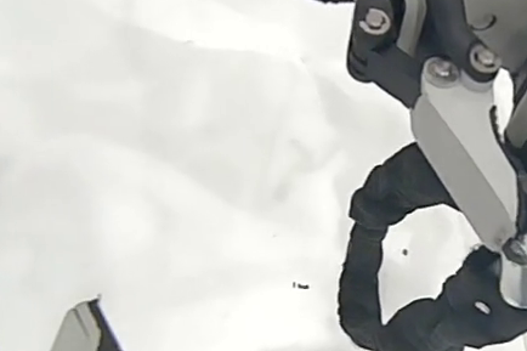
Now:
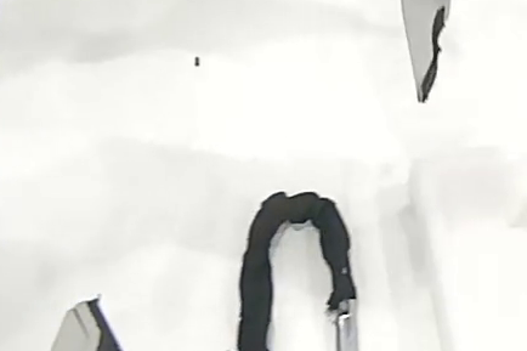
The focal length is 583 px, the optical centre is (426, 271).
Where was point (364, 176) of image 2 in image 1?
hidden
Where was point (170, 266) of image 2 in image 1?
[223, 185]
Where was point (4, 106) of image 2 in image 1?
out of view
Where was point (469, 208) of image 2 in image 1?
out of view
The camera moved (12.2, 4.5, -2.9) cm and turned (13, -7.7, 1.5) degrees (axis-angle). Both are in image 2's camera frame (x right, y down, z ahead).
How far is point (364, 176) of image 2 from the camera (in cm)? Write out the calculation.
In image 1: hidden, so can't triangulate
Depth by eye: about 53.2 cm
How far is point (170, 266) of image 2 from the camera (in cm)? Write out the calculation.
In image 1: (223, 185)
Lens distortion: small
With the camera's turn undone = (223, 185) rotated by (-13, 7.7, -1.5) degrees = (308, 323)
Disparity in x = 308 - 170 = 138 px
Pixels from centre = 308 - 426 = -118 px
Depth = (focal length * move right - pixels from centre * move ahead) / disparity = (583 * 12.2 - (-118) * (-2.9)) / 138 = (7112.6 - 342.2) / 138 = 6770.4 / 138 = 49.1 cm
